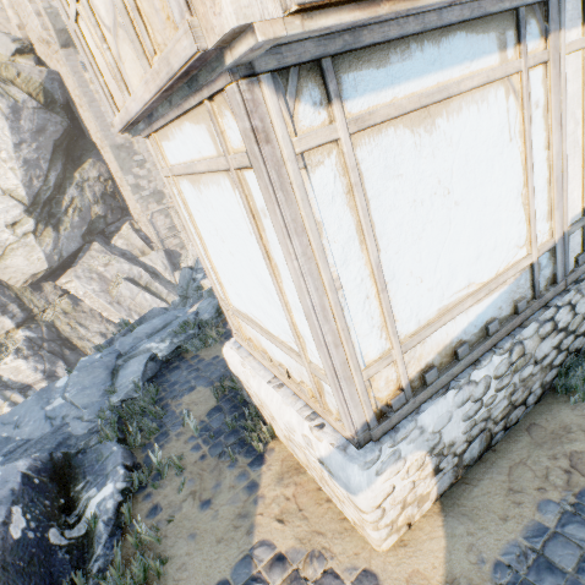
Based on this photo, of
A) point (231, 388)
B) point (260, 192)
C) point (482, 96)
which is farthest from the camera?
point (231, 388)

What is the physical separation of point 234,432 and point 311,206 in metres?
4.05

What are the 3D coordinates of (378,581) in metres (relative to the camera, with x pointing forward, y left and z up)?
(3.25, -0.74, -2.47)

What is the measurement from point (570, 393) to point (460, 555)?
2.29m

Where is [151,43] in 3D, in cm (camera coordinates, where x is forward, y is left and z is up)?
(245, 83, 149)

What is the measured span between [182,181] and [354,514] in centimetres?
373

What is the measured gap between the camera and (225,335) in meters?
8.41

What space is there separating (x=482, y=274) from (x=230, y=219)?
7.87 ft

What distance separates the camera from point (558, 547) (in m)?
2.97

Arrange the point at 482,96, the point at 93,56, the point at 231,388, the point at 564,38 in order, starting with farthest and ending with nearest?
the point at 231,388
the point at 93,56
the point at 564,38
the point at 482,96

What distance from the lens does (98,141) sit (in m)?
31.8

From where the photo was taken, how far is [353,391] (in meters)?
3.11

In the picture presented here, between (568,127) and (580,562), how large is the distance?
3.91 meters

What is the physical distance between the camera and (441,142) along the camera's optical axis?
2.99m

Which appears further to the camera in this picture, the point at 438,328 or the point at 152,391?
the point at 152,391

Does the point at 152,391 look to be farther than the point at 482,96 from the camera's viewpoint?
Yes

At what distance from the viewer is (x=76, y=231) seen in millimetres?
30114

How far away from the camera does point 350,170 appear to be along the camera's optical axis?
8.58ft

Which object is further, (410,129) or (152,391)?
(152,391)

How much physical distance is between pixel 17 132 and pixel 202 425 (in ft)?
97.7

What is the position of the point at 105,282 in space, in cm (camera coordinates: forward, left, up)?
(3046, 1369, 74)

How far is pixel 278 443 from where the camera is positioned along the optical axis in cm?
510

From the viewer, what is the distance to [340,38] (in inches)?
93.2
